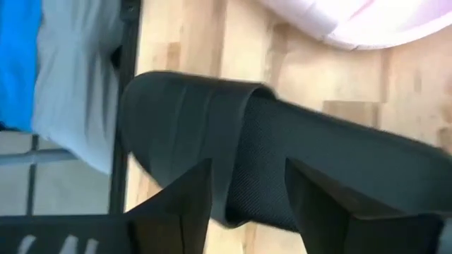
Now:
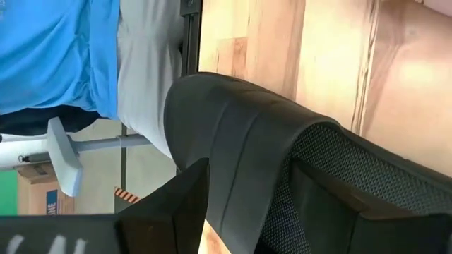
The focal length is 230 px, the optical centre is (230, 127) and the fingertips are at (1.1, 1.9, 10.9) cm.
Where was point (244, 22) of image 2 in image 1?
[177, 30]
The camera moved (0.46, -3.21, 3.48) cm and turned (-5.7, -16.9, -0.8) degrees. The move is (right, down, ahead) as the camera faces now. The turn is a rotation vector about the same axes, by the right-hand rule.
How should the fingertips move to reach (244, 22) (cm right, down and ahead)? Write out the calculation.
Same point in image 1: (177, 30)
Lens distortion: small
Corrected for the turn = (177, 30) rotated by (5.7, 16.9, 0.8) degrees = (247, 4)
Shift in y = 4 - 22 = -18 px
Pixels from centre = 4 - 127 = -123 px
Depth = (focal length * move down - pixels from centre * move ahead) / shift = (230 * (-3.21) - (-123) * 3.48) / (-18) = (-738.3 - (-428.04)) / (-18) = -310.26 / (-18) = 17.2 cm
Right of the camera = (x - centre x) * depth / focal length = (244 - 230) * 17.2 / 230 = 1.0 cm
Down from the camera = (y - centre y) * depth / focal length = (22 - 127) * 17.2 / 230 = -7.9 cm
Offset = (right, down, depth) - fingertips = (1.0, -7.9, 17.2) - (1.1, 1.9, 10.9) = (-0.1, -9.8, 6.3) cm
Is that point where the fingertips would close? no
